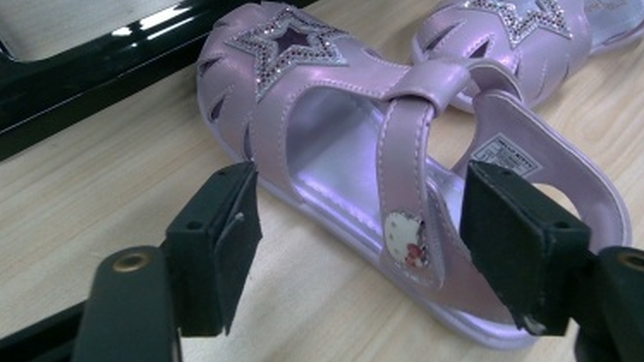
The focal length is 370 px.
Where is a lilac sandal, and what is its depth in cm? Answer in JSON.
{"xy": [315, 108], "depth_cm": 16.3}
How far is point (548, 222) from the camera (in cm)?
6.8
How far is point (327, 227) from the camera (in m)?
0.148
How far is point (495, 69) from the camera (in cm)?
11.9
